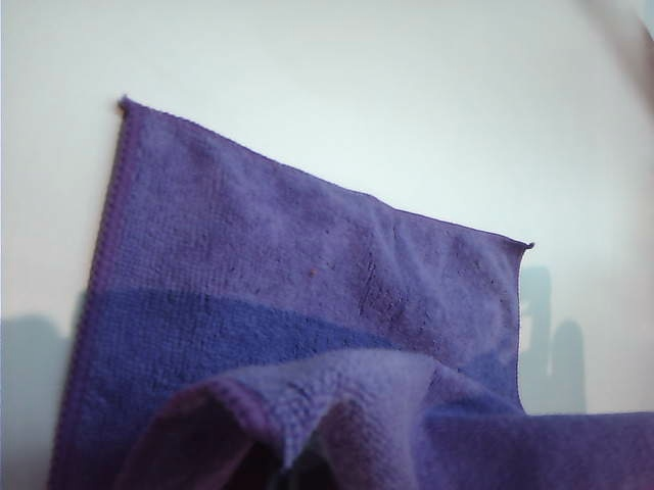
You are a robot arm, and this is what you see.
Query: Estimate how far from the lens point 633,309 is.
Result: It's 54.6 centimeters away.
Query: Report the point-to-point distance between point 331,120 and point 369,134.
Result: Looks like 2.7 centimeters.
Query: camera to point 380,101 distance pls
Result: Point 380,101 sits about 25.5 centimeters away.
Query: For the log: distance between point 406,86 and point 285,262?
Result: Around 13.9 centimeters.
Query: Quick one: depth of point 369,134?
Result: Around 24.8 centimeters.
